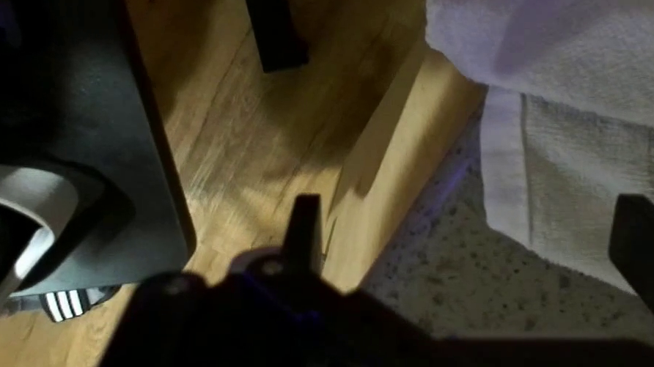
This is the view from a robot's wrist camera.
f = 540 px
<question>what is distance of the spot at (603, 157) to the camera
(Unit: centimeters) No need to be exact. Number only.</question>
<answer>19</answer>
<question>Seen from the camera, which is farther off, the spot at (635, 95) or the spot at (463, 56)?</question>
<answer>spot at (463, 56)</answer>
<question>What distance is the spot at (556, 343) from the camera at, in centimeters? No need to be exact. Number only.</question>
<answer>9</answer>
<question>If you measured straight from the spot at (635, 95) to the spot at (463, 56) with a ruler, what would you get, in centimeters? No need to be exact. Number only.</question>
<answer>6</answer>
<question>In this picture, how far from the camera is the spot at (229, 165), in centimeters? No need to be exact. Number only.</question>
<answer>122</answer>
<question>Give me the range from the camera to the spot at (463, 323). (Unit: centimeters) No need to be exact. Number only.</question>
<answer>22</answer>
